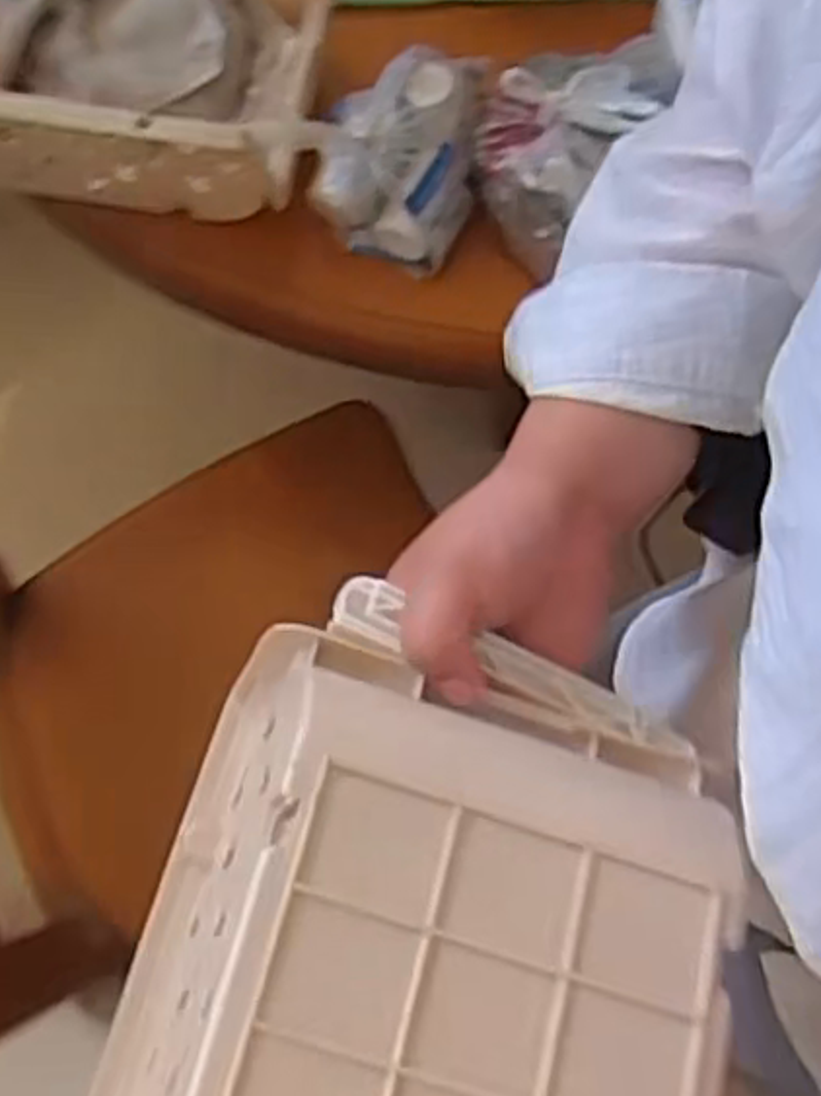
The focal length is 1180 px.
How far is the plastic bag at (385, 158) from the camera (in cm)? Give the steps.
Edges: (435, 49), (371, 256)
True span ≈ 14.0 cm
Apparent span = √((435 - 371)² + (256 - 49)²) = 217 px
Distance = focal length · true span / apparent span = 1180 · 14.0 / 217 = 76.1 cm
